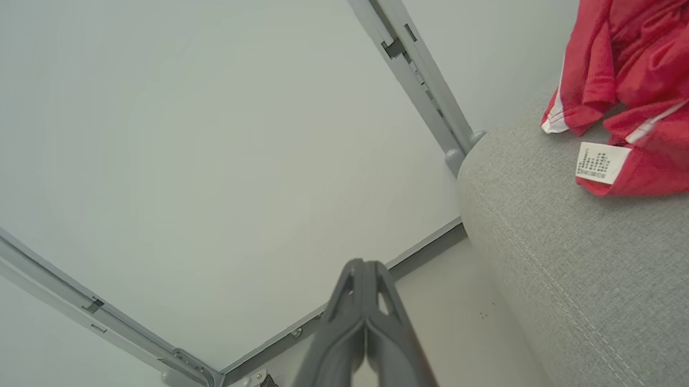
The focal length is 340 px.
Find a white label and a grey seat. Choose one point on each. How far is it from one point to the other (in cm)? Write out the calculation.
White label: pixel (602, 158), depth ~ 23.8 cm
Grey seat: pixel (649, 282), depth ~ 20.4 cm
Gap across the image ~ 8.4 cm
Depth gap = 23.8 - 20.4 = 3.4 cm
Total distance = sqrt(gap across the image**2 + depth gap**2) = sqrt(8.4**2 + 3.4**2) = 9.1 cm
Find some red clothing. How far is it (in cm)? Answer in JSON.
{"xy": [686, 56], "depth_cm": 18.8}
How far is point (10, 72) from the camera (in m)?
0.642
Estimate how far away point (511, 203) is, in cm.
35.0
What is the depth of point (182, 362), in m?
1.027
